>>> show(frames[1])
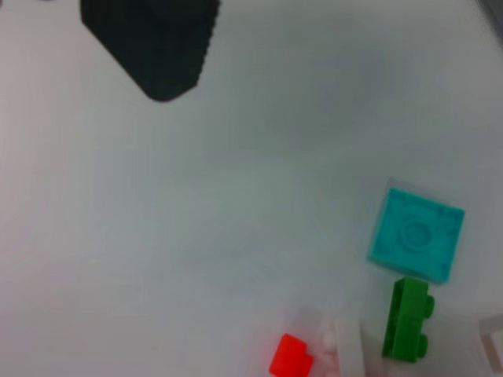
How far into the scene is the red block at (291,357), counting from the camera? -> Around 18.0 cm.
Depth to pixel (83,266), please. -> Around 20.6 cm.
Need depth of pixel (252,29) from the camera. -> Around 24.4 cm.
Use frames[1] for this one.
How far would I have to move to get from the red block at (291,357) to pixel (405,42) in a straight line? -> Around 16.1 cm.
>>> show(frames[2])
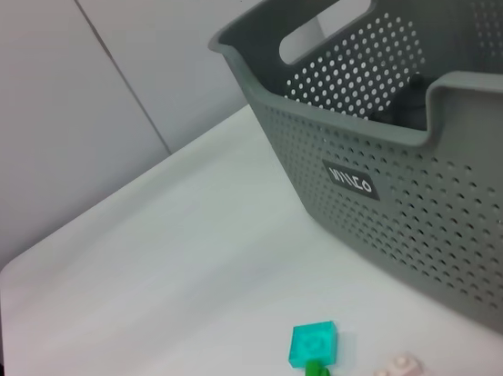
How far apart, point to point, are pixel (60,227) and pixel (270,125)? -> Around 51.6 cm.
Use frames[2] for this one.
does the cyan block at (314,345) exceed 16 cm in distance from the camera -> Yep.
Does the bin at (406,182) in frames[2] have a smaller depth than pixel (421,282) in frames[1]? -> Nope.
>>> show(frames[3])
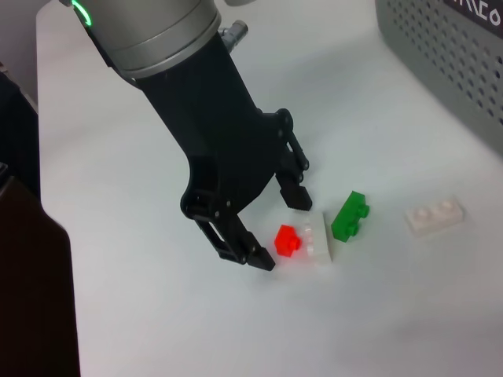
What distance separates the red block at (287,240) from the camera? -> Around 31.6 cm.
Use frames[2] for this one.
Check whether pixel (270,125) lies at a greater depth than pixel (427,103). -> Yep.
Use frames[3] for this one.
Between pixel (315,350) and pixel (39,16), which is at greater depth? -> Pixel (39,16).
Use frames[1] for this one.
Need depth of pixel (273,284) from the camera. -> Around 20.1 cm.
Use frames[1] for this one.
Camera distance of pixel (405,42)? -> Around 23.9 cm.
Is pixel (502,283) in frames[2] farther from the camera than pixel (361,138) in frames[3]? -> Nope.
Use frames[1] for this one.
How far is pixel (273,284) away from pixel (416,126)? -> Around 10.0 cm.
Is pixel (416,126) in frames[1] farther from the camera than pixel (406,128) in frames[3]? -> Nope.
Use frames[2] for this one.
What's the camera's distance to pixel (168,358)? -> Around 47.3 cm.
